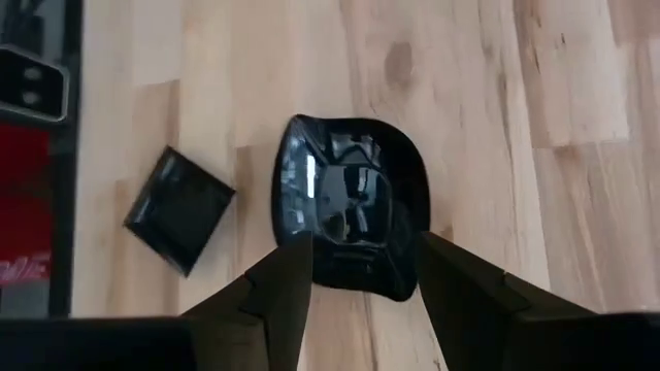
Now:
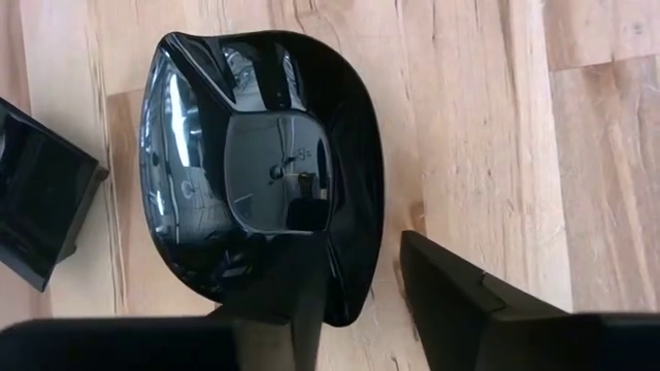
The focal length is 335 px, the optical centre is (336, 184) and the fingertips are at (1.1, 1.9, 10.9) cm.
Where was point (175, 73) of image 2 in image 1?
[298, 140]
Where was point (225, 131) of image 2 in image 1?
[323, 175]
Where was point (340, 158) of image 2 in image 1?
[400, 198]
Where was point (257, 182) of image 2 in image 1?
[339, 209]
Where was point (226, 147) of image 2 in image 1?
[322, 186]
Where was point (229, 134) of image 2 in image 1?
[325, 177]
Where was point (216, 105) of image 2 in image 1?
[319, 159]
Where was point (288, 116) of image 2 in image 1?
[364, 168]
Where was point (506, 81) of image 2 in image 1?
[506, 153]
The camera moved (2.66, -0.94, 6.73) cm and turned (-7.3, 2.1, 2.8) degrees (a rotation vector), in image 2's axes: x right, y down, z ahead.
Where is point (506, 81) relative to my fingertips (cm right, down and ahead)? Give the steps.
Match in image 1: (506, 153)
Lens distortion: small
Without the rotation = (506, 153) rotated by (7.3, -2.1, -2.8) degrees = (492, 102)
Disparity in y = 102 - 81 = 21 px
Pixels from centre = 102 - 184 = -82 px
Depth = (focal length × move down - pixels from centre × move ahead) / disparity = (335 × (-0.94) - (-82) × 6.73) / 21 = (-314.9 - (-551.86)) / 21 = 236.96 / 21 = 11.3 cm
Right of the camera = (x - centre x) × depth / focal length = (506 - 336) × 11.3 / 335 = 5.7 cm
Down from the camera = (y - centre y) × depth / focal length = (81 - 184) × 11.3 / 335 = -3.5 cm
From the fingertips = (right, down, depth) - fingertips = (5.7, -3.5, 11.3) - (1.1, 1.9, 10.9) = (4.6, -5.4, 0.4) cm
Would closing now pinch that exact spot? no
